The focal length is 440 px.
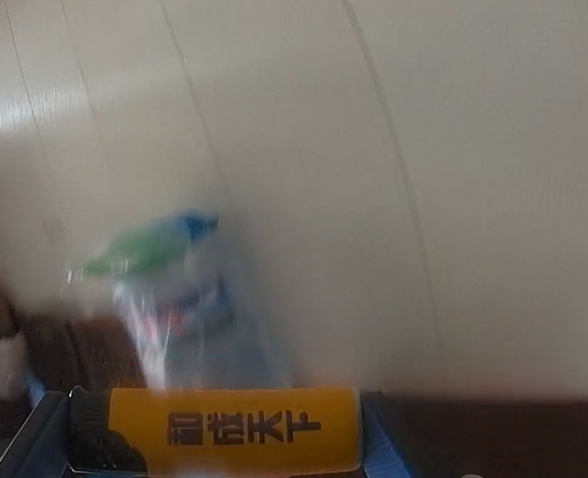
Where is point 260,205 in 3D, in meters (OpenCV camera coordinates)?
(-0.065, -0.067, 0.870)

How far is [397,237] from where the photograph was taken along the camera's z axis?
2.398ft

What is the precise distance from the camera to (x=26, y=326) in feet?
5.89

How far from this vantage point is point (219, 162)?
901mm

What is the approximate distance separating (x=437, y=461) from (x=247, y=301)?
2.585 ft

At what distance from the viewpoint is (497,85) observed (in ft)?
1.84

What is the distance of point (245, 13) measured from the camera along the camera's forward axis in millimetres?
748

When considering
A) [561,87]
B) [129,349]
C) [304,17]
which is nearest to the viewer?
[561,87]

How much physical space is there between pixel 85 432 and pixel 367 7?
2.298 ft

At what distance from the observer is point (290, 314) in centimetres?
91.5

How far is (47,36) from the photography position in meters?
1.12

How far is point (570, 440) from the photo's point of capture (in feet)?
1.60

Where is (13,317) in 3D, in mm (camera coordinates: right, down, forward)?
(-1487, 409, 1985)

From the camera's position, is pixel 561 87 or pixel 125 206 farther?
pixel 125 206

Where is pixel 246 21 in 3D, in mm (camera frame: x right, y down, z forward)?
(-73, -408, 754)

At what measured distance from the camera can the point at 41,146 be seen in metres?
1.32

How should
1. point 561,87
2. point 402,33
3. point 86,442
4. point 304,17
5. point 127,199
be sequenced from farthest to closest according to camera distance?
point 127,199
point 304,17
point 402,33
point 561,87
point 86,442

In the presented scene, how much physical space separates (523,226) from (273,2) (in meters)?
0.55

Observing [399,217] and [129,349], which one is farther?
[129,349]

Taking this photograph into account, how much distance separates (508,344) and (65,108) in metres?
1.29

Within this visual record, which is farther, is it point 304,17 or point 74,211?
point 74,211

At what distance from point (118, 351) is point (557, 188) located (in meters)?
1.25

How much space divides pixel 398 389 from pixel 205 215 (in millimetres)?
551
